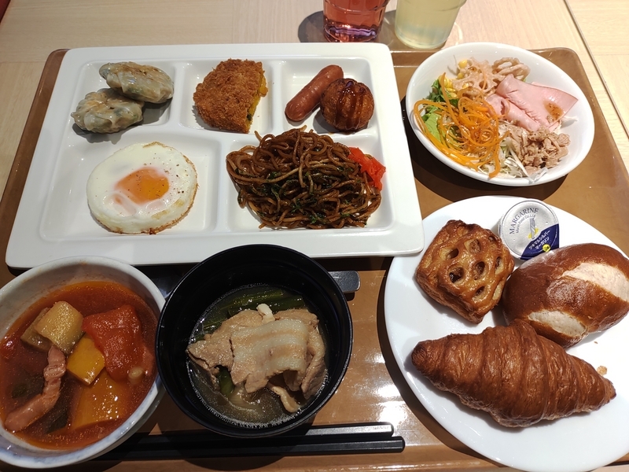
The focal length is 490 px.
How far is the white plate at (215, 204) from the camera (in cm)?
40.6
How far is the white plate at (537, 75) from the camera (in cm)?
42.2
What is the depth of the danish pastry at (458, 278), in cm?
34.4
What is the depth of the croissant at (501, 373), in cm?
30.6
